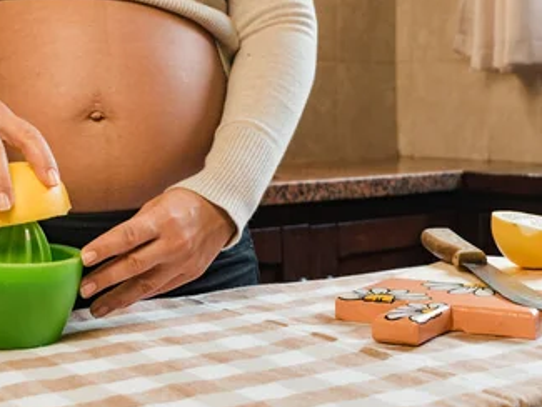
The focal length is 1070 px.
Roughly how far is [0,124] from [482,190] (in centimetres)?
142

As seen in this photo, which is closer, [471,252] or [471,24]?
[471,252]

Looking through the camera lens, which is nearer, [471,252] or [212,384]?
[212,384]

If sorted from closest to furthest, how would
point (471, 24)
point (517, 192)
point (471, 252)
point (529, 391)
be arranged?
point (529, 391)
point (471, 252)
point (517, 192)
point (471, 24)

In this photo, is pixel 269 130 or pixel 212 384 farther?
pixel 269 130

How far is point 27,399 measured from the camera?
0.70 meters

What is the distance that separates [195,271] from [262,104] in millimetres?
202

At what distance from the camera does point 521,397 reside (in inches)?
26.7

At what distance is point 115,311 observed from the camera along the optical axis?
94cm

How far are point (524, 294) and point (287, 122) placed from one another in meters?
0.34

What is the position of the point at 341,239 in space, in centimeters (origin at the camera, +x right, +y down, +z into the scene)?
(13, 7, 202)

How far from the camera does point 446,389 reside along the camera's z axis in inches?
27.5

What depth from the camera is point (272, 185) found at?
189 centimetres

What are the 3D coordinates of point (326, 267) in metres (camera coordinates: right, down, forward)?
(0.10, 0.12, 2.03)

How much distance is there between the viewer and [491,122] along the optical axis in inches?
99.9

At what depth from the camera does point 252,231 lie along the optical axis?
190 centimetres

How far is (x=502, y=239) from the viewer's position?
1.04m

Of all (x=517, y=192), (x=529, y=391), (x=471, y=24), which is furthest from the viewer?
(x=471, y=24)

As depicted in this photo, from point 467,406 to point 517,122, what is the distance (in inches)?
74.3

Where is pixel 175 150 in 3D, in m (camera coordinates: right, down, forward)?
(-0.10, -0.06, 1.12)

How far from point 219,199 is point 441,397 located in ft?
1.21

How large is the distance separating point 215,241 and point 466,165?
1428 mm

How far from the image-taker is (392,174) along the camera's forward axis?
2090 mm
